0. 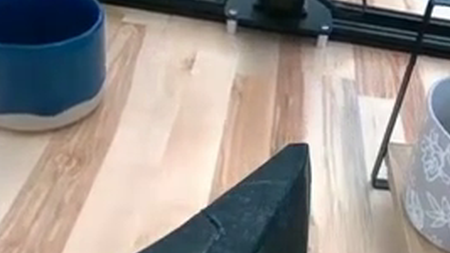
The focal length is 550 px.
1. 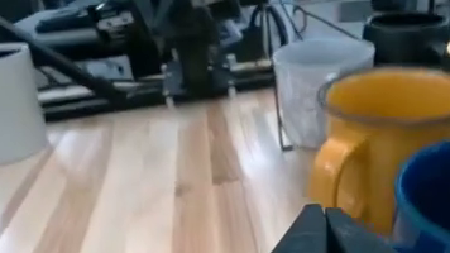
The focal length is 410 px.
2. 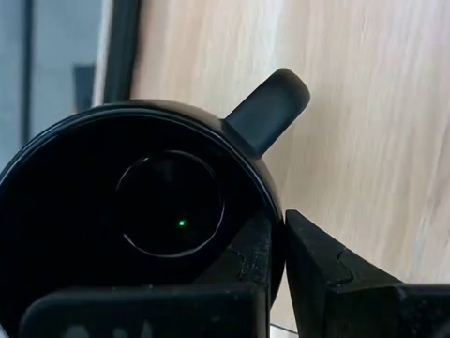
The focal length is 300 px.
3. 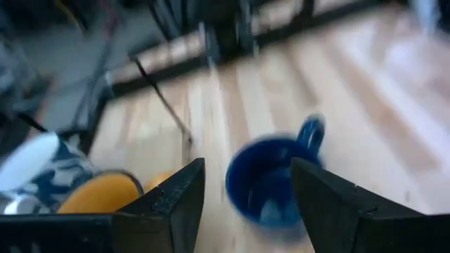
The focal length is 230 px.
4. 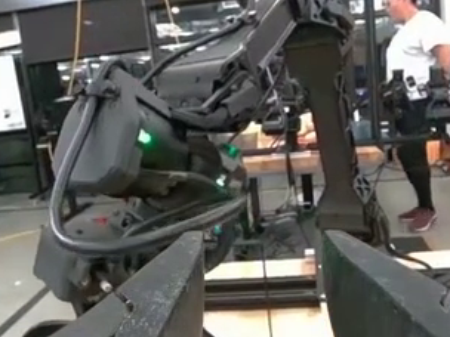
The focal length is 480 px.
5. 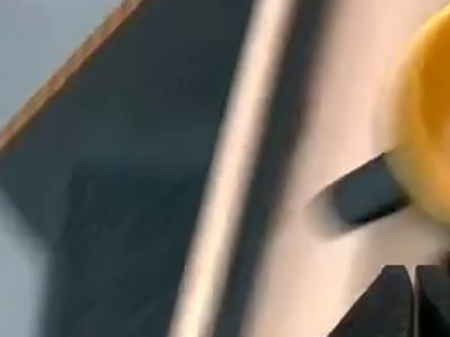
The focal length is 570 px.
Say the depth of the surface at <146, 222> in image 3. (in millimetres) 45
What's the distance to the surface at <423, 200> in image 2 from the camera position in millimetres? 173
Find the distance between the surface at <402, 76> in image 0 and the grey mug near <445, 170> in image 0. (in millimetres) 331
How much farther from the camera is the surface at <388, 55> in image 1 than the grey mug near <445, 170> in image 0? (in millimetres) 84
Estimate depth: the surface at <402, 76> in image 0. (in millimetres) 634
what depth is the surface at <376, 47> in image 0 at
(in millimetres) 683
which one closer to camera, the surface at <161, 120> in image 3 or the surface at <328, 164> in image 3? surface at <328, 164> in image 3
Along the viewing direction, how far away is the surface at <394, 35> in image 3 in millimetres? 437
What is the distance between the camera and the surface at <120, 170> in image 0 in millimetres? 485
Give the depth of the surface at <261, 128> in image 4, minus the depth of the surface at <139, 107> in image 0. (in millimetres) 1889
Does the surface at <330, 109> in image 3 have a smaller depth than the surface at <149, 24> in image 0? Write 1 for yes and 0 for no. 1
